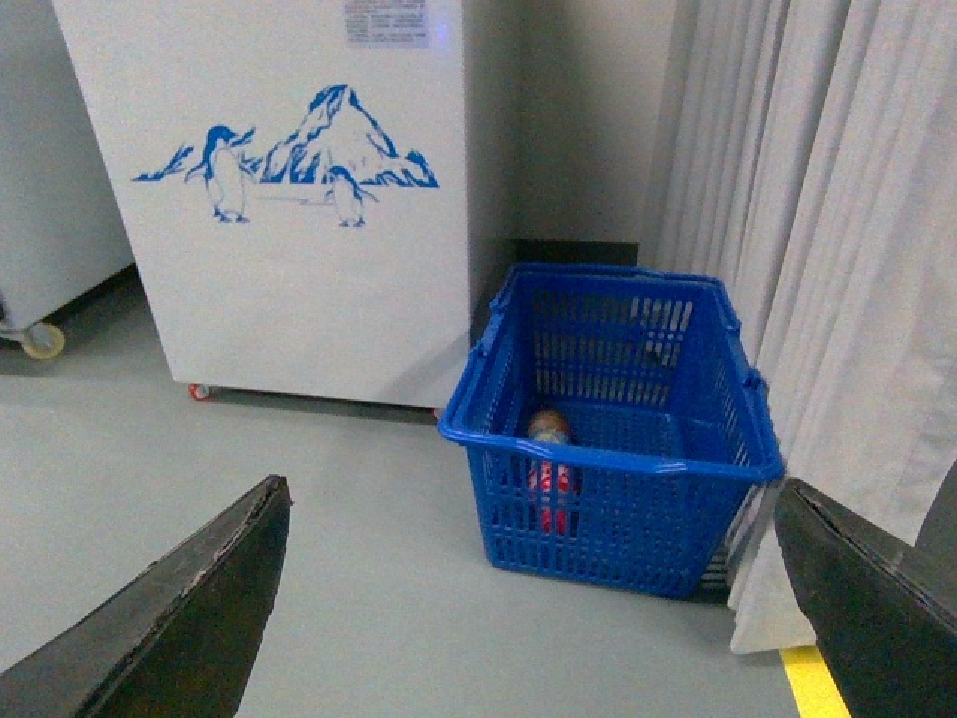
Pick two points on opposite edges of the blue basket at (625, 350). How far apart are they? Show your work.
True size ~ 32.5 cm
Edge pixels: (452, 397), (778, 452)
Apparent size = sqrt((778 - 452)**2 + (452 - 397)**2) = 331 px
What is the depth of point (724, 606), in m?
0.69
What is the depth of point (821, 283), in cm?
48.3
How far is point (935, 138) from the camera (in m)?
0.35
